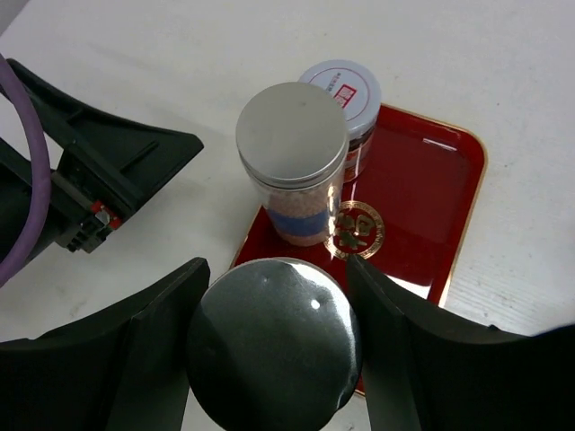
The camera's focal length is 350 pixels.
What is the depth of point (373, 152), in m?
0.33
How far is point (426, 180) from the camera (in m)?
0.32
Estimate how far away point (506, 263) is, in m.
0.29
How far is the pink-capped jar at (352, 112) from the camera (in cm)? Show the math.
True size ≈ 7.2 cm
Edges: (329, 60), (369, 149)
Apparent size = √((369 - 329)² + (149 - 60)²) = 98 px
Depth = focal length × true size / apparent size = 350 × 7.2 / 98 = 25.7 cm
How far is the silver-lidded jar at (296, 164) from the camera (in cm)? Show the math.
True size ≈ 5.0 cm
Edges: (243, 164), (343, 164)
Apparent size = 343 - 243 = 100 px
Depth = focal length × true size / apparent size = 350 × 5.0 / 100 = 17.5 cm
